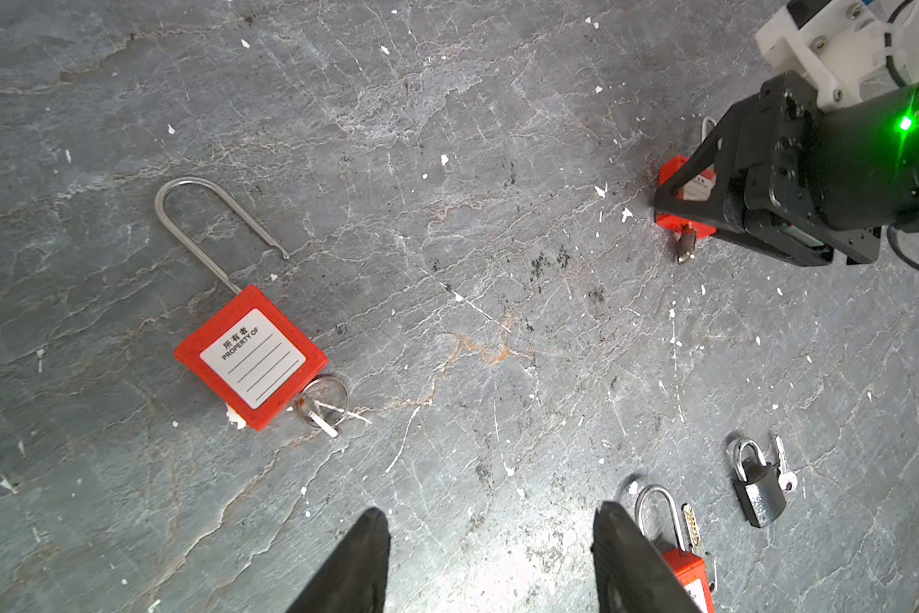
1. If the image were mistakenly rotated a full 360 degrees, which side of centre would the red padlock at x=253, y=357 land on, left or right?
left
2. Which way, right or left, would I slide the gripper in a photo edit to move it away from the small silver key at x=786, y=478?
left
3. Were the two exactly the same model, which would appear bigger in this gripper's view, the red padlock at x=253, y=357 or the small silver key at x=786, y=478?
the red padlock
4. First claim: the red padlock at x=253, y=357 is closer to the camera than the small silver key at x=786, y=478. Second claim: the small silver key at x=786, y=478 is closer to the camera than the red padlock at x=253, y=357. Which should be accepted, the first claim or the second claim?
the first claim
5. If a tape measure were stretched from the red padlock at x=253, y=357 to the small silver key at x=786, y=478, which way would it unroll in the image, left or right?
right
